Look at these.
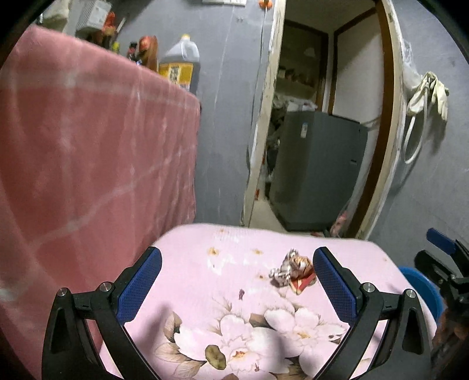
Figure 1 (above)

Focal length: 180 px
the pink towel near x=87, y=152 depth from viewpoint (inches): 4.0
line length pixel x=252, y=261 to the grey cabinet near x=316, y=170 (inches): 38.7
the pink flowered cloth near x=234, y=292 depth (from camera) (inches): 7.3
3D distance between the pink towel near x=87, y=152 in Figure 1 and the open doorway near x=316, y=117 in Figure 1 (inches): 43.3
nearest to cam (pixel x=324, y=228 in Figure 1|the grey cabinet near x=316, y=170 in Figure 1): grey cabinet near x=316, y=170 in Figure 1
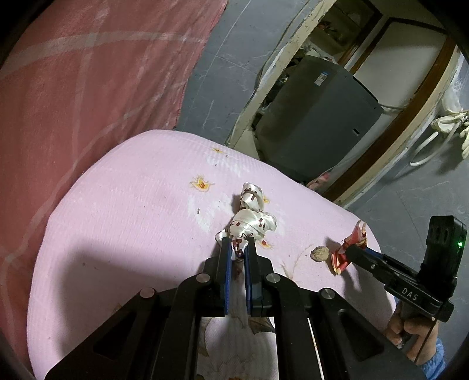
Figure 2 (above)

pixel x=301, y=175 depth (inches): 48.5
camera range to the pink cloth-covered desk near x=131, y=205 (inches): 4.2
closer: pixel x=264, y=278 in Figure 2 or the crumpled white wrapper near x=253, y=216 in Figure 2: pixel x=264, y=278 in Figure 2
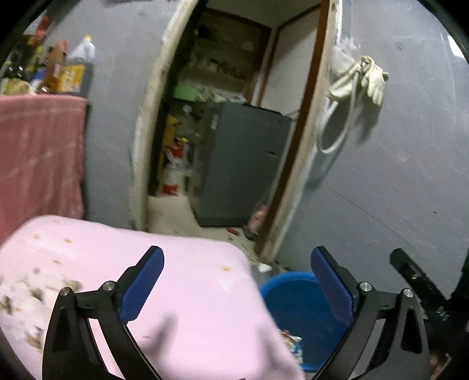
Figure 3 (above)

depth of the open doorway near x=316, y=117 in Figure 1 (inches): 35.9
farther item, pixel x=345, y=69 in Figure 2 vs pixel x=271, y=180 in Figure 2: pixel x=345, y=69 in Figure 2
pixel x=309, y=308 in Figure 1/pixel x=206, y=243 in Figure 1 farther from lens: pixel x=206, y=243 in Figure 1
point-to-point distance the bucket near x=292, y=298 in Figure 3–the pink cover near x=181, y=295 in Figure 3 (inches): 14.2
